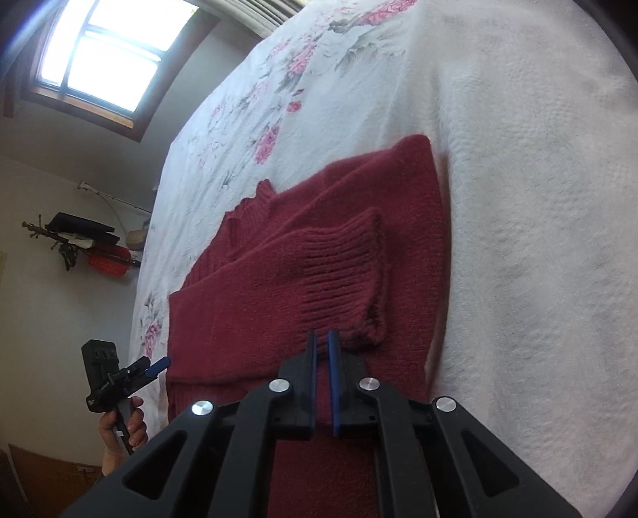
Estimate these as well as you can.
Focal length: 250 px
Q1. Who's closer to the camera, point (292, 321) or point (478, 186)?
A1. Should be point (478, 186).

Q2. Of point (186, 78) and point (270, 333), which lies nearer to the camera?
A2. Pretty sure it's point (270, 333).

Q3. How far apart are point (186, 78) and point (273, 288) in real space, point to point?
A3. ~76.1 in

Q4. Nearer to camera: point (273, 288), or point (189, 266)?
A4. I'd say point (273, 288).

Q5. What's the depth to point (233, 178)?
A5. I'd say 16.8 in.

